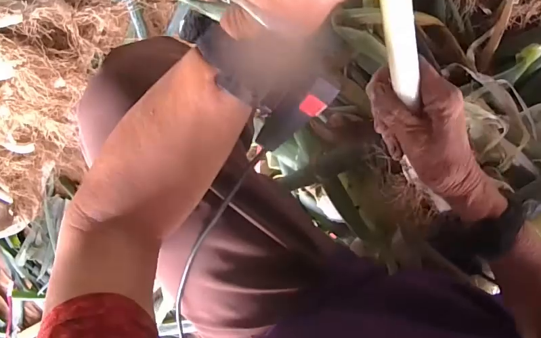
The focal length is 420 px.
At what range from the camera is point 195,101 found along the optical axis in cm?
26.0

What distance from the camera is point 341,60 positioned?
57.7 centimetres

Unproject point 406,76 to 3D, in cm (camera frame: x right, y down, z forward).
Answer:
(10.8, -7.2, 31.3)

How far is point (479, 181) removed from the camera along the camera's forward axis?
32.0cm

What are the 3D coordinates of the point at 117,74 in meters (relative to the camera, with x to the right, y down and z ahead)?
(-0.132, -0.075, 0.333)

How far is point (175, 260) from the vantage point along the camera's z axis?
1.166ft

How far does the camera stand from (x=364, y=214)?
1.880ft

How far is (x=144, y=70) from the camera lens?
0.327 metres

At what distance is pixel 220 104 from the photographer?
0.858ft

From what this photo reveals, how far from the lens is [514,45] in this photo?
56.9 cm

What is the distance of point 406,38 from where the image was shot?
293 mm
